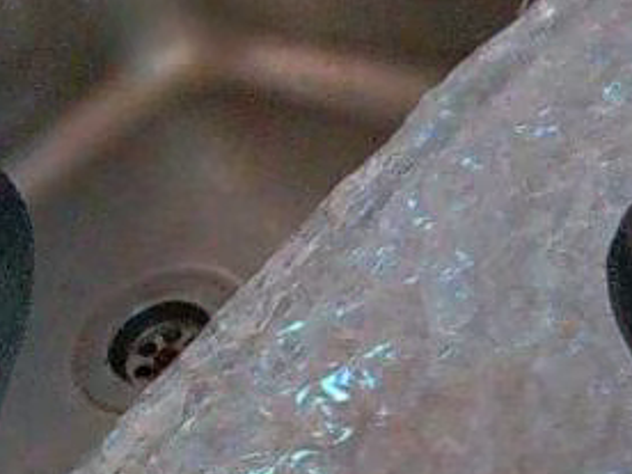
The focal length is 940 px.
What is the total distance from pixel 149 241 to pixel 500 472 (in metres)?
0.351

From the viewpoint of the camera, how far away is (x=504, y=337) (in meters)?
0.154

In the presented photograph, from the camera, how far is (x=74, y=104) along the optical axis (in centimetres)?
51.9

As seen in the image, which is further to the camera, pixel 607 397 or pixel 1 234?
pixel 607 397

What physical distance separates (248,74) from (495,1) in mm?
166

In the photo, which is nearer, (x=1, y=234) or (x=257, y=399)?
(x=1, y=234)

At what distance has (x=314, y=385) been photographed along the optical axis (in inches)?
6.07

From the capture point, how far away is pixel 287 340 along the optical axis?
162mm

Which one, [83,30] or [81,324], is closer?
[81,324]

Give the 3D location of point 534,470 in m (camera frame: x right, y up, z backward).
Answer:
(0.031, -0.033, -0.138)

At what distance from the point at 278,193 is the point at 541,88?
28.8 centimetres

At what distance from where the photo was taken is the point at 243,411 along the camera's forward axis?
15.3 cm

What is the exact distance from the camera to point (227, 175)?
1.622 ft

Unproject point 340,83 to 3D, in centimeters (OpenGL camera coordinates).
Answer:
(1.3, 8.6, -50.9)

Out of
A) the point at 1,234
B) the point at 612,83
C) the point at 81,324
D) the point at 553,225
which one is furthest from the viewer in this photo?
the point at 81,324

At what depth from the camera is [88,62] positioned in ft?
1.702

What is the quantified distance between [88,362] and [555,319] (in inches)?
11.98

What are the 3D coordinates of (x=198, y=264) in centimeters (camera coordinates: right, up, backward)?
(-5.8, -1.3, -45.2)

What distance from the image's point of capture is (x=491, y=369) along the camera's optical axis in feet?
0.495

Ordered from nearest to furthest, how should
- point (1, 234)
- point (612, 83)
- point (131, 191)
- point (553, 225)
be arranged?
1. point (1, 234)
2. point (553, 225)
3. point (612, 83)
4. point (131, 191)

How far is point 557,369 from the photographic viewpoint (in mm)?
149

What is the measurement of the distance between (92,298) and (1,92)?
0.416 ft

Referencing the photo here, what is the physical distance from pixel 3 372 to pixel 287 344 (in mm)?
74
